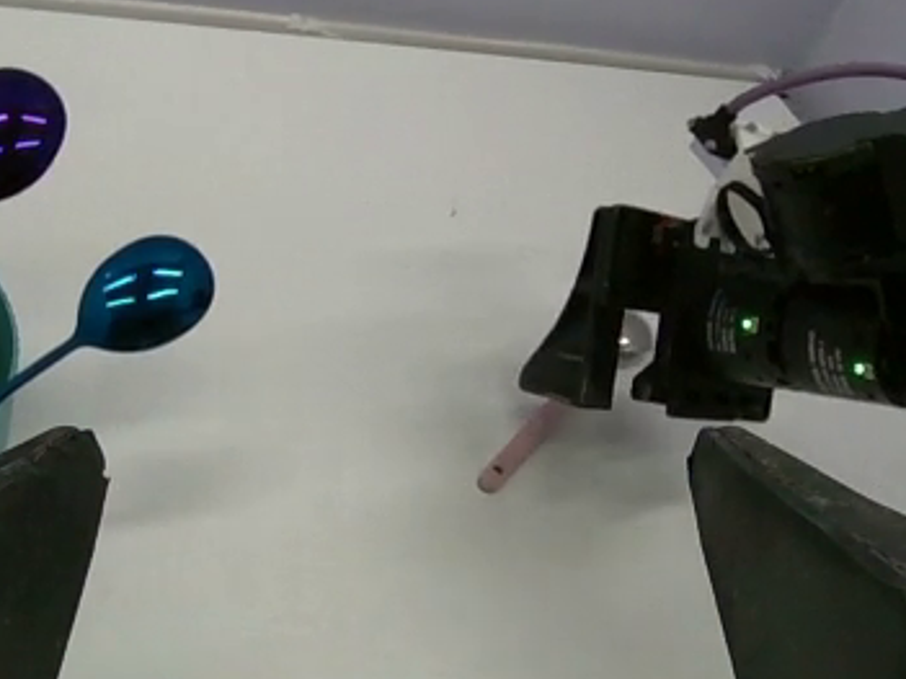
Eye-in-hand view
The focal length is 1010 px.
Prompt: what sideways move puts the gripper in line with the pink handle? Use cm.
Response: right by 6.3 cm

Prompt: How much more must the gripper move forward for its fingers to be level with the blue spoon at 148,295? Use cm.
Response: about 16.8 cm

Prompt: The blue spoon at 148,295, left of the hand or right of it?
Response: left

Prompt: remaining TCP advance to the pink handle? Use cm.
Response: about 23.7 cm

